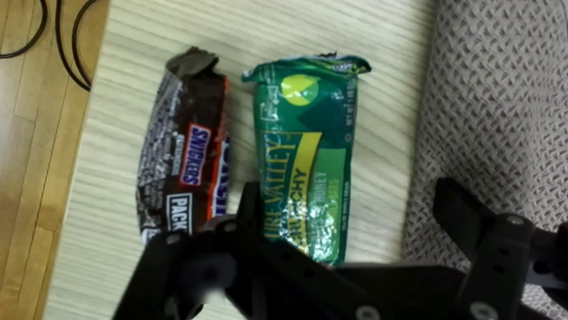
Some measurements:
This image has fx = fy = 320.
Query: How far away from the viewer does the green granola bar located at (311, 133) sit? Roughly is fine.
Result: 13 cm
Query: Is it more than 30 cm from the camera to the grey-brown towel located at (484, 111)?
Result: no
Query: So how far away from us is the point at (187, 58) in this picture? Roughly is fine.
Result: 13 cm
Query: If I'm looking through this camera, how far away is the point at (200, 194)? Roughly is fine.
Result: 15 cm
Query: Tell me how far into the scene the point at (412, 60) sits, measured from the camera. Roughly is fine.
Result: 15 cm
